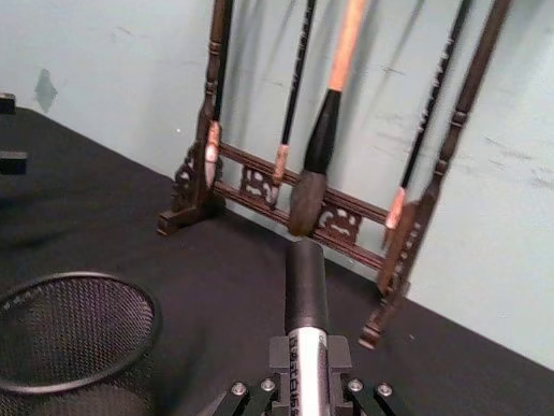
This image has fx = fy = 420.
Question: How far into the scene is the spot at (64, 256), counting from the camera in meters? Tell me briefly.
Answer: Roughly 0.411 meters from the viewpoint.

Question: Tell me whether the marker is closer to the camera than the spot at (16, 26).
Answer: Yes

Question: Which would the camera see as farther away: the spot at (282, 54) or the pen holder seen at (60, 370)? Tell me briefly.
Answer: Looks like the spot at (282, 54).

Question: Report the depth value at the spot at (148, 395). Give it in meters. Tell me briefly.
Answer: Roughly 0.232 meters.

